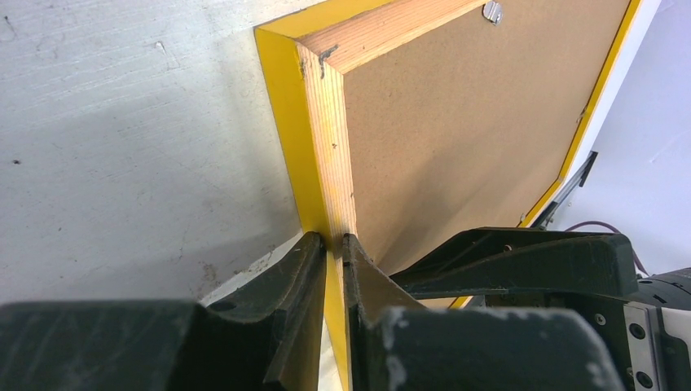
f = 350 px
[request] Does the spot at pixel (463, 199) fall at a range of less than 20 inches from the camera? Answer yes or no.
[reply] yes
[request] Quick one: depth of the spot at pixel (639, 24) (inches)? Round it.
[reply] It's about 19 inches away.
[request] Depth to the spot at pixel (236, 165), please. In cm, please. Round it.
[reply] The spot at pixel (236, 165) sits about 12 centimeters away.
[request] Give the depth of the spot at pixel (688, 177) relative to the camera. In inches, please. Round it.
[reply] The depth is 26 inches.
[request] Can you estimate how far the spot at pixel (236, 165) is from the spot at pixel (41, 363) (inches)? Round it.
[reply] approx 4 inches
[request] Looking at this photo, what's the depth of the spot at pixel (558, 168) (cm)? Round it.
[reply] Maybe 48 centimeters.
